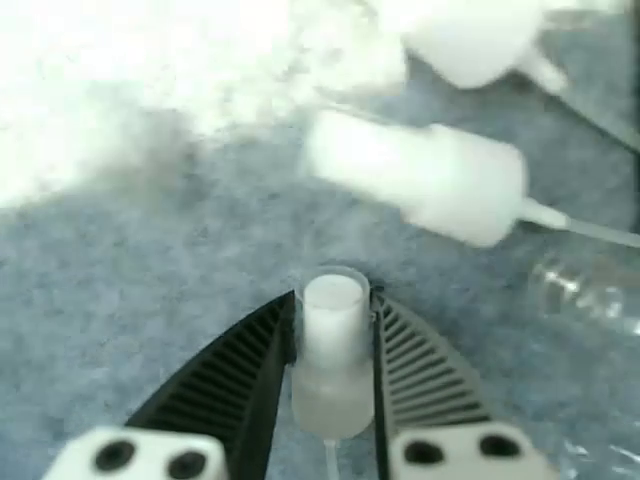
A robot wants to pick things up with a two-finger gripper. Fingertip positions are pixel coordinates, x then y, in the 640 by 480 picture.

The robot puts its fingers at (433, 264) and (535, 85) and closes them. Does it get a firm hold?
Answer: Yes

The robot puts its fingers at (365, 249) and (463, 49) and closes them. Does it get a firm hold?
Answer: Yes

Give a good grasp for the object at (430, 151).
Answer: [[406, 255], [490, 69]]

